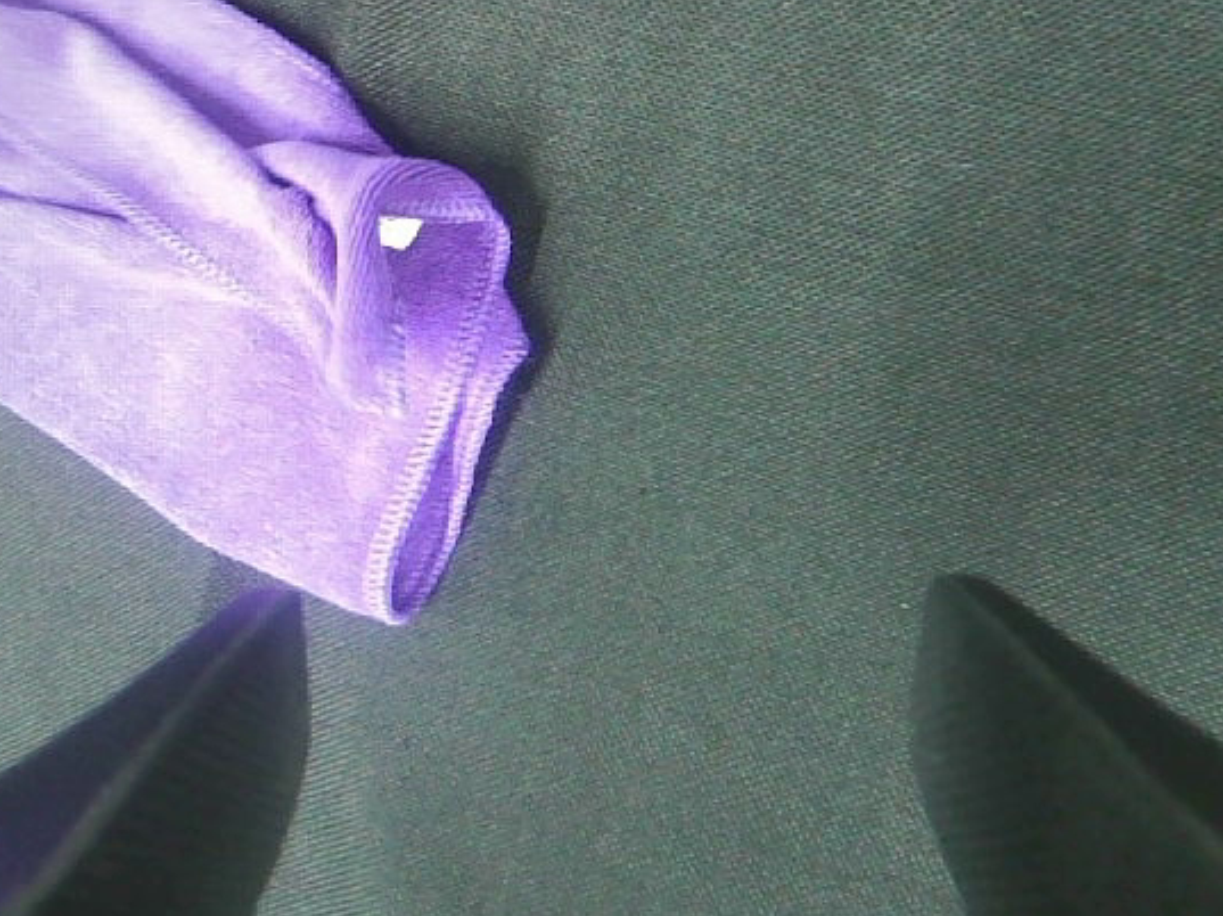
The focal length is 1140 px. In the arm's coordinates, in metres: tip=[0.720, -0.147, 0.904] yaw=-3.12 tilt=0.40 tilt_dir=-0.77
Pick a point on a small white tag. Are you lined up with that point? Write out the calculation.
Small white tag: pixel (399, 229)
Where the gripper would land: (773, 455)
Gap right in the image ≈ -0.089 m
Gap up in the image ≈ 0.052 m
Image right, in the arm's axes = (cos(yaw), sin(yaw)) = (cos(-3.12), sin(-3.12)) = (-1.000, -0.022)
Image up, in the arm's axes = (-sin(yaw), cos(yaw)) = (0.022, -1.000)
Move = gap right × image right + gap up × image up = -0.089 × (-1.000, -0.022) + 0.052 × (0.022, -1.000) = (0.090, -0.050) m
Target = tip + move = (0.720, -0.147) + (0.090, -0.050) = (0.810, -0.197) m
Length of the move = √(0.090² + (-0.050)²) = 0.103 m
Lined up (within 0.02 m)? 0.103 ≥ 0.02, so no
